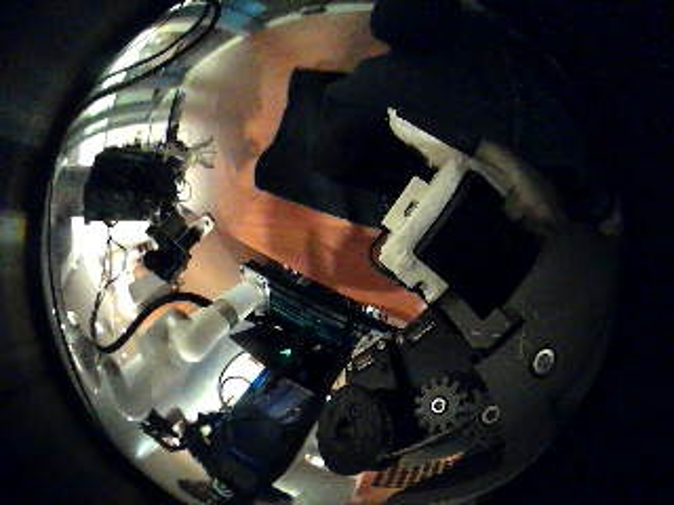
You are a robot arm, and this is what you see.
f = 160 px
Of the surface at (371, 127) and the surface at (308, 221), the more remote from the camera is the surface at (308, 221).
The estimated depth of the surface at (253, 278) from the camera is 19.3 inches.
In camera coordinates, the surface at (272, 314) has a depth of 21.3 inches.
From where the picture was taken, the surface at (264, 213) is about 12.8 inches away.
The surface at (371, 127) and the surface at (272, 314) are 24.0 inches apart.
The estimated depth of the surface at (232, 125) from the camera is 10.9 inches.
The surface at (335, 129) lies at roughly 7.4 inches from the camera.
